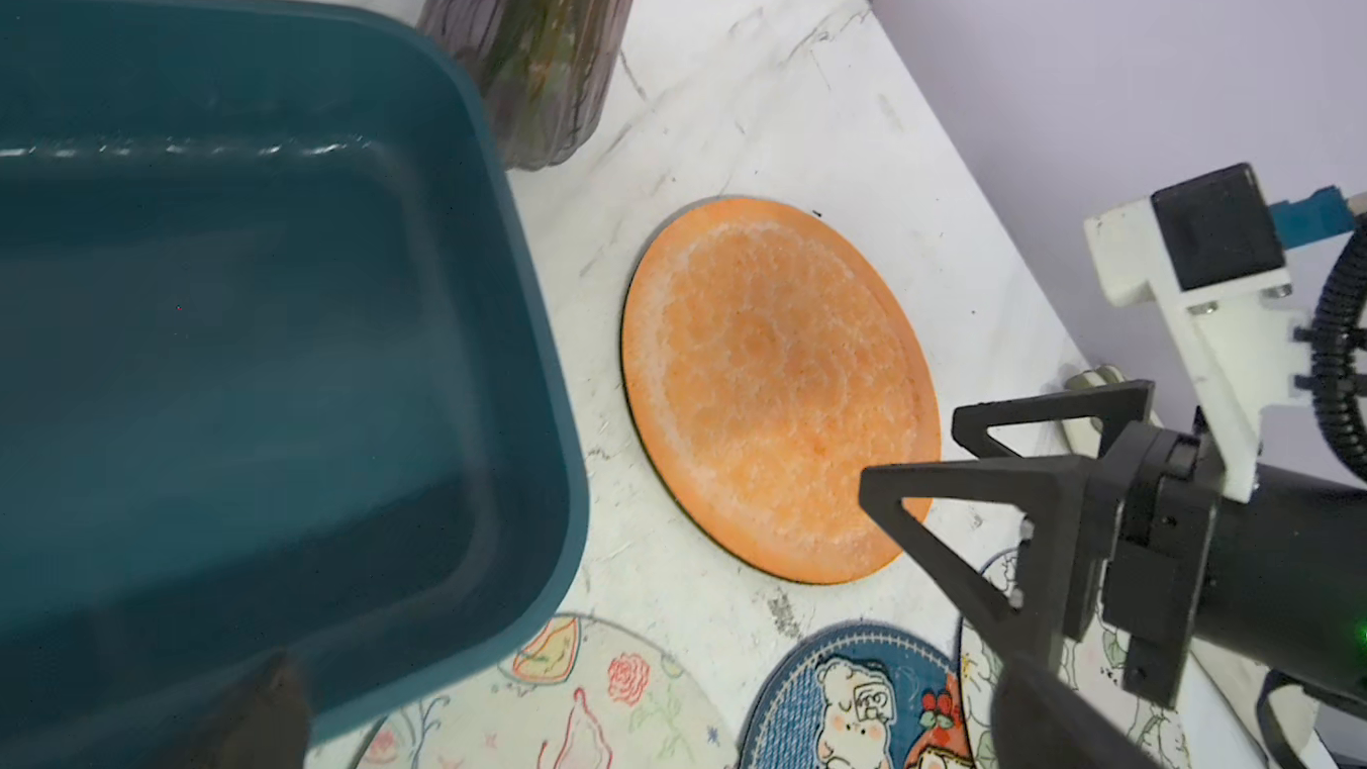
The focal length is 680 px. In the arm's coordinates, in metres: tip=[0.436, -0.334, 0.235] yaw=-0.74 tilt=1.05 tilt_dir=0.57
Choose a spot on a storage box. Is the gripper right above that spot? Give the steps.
Storage box: pixel (125, 342)
Spot straight below the gripper: (441, 718)
Gap right in the picture ≈ -0.136 m
Gap up in the picture ≈ 0.117 m
Picture right, in the arm's axes = (cos(yaw), sin(yaw)) = (cos(-0.74), sin(-0.74)) = (0.738, -0.674)
Picture up, in the arm's axes = (-sin(yaw), cos(yaw)) = (0.674, 0.738)
Move = gap right × picture right + gap up × picture up = -0.136 × (0.738, -0.674) + 0.117 × (0.674, 0.738) = (-0.022, 0.178) m
Target = tip + move = (0.436, -0.334) + (-0.022, 0.178) = (0.414, -0.156) m
Length of the move = √((-0.022)² + 0.178²) = 0.179 m
Lined up (within 0.02 m)? 0.179 ≥ 0.02, so no
